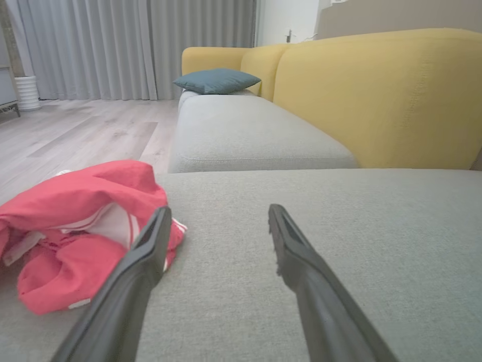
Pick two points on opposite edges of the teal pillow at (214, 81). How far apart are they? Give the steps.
True size ≈ 64.2 cm
Endpoints: (173, 81), (259, 81)
Size in the image = 259 - 173 = 86 px
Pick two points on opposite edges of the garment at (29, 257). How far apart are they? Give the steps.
True size ≈ 10.1 cm
Endpoints: (3, 204), (55, 310)
Size in the image = sqrt((55 - 3)^2 + (310 - 204)^2) = 118 px
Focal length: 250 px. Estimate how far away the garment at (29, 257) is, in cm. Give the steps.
Distance from the camera = focal length * true size / size in the image = 250 * 10.1 / 118 = 21.4 cm
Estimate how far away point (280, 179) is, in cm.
46.4
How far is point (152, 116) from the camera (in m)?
2.604
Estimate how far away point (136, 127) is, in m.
2.213
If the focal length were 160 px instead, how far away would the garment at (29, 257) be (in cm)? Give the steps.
Distance from the camera = focal length * true size / size in the image = 160 * 10.1 / 118 = 13.7 cm
